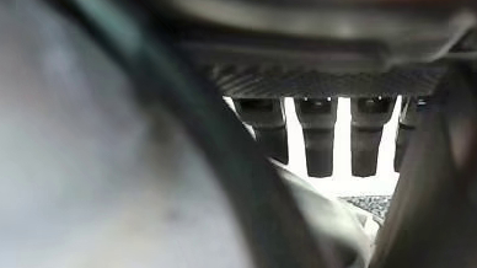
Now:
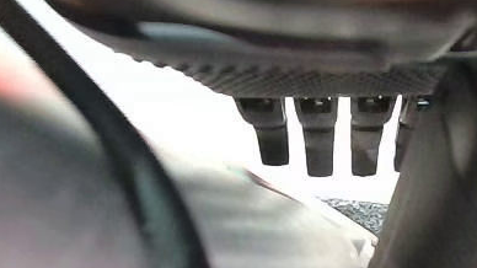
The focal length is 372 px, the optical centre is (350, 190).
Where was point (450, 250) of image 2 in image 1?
on the gripper
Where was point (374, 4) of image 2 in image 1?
on the gripper
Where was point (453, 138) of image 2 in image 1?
on the gripper
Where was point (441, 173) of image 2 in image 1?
on the gripper
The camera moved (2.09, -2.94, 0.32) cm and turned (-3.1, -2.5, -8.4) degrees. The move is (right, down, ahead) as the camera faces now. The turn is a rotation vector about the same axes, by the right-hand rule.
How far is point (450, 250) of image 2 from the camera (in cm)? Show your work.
Same point in image 1: it moves with the camera, so can't triangulate
Depth by eye ~ 6.8 cm
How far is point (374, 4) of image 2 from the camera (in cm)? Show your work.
Same point in image 1: it moves with the camera, so can't triangulate
Depth by eye ~ 5.2 cm
